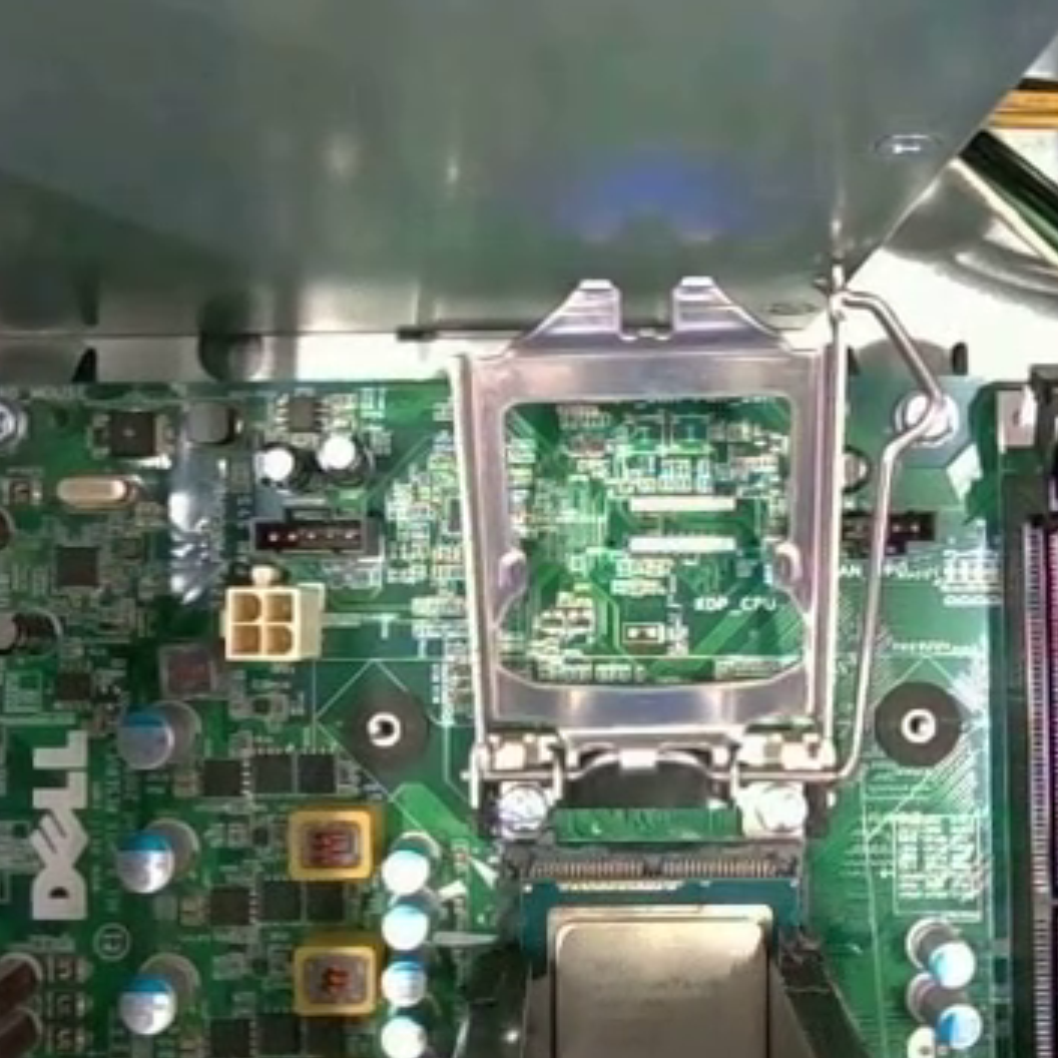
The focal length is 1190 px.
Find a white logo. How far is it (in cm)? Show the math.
Pixel: (61, 840)
Opposite edges: (58, 746), (58, 921)
Size in the image = 921 - 746 = 175 px
Physical size ≈ 2.5 cm
Distance from the camera = focal length * physical size / size in the image = 1190 * 2.5 / 175 = 17.0 cm
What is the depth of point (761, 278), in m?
0.15
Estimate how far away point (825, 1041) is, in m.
0.13
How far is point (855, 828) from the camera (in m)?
0.17
